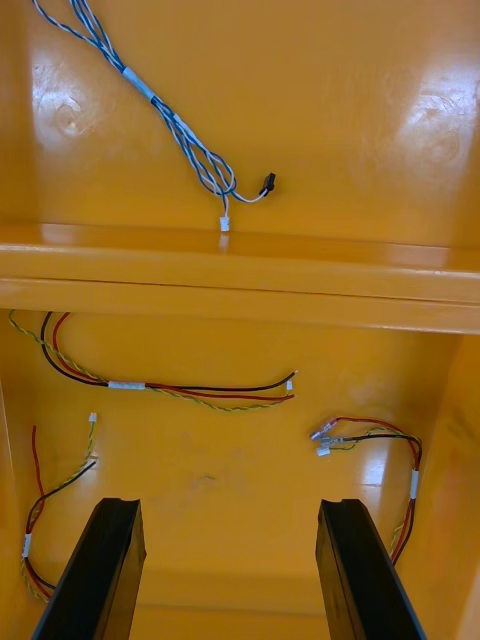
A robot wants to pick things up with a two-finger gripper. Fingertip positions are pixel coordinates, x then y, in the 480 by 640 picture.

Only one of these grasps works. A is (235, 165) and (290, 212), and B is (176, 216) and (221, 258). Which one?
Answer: A

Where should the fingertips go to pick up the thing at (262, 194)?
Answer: [[243, 176], [284, 203]]

